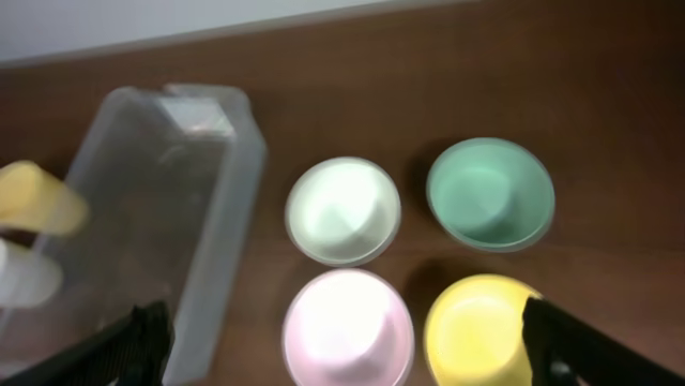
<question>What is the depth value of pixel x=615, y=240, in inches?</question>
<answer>Maybe 14.1 in.</answer>
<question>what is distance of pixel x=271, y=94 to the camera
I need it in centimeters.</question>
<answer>About 52.9 cm.</answer>
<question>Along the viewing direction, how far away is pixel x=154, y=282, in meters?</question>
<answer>About 0.425 m.</answer>
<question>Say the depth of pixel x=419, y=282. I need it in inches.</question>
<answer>Close to 14.7 in.</answer>
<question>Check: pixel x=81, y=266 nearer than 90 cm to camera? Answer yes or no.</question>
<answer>yes</answer>
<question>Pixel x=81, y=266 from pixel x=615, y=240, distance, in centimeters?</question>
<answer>Approximately 61.8 cm.</answer>
